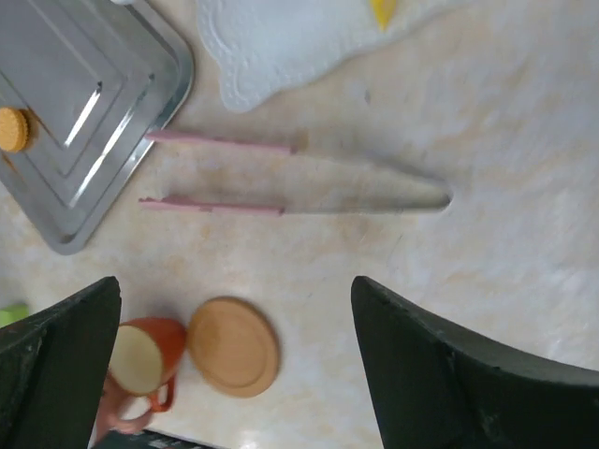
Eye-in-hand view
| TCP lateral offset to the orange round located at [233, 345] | Left: 7 mm |
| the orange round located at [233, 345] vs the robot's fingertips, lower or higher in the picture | Lower |
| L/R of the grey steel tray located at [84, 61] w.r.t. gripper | Left |
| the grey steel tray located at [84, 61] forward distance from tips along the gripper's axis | 292 mm |
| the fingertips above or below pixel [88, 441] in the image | Above |
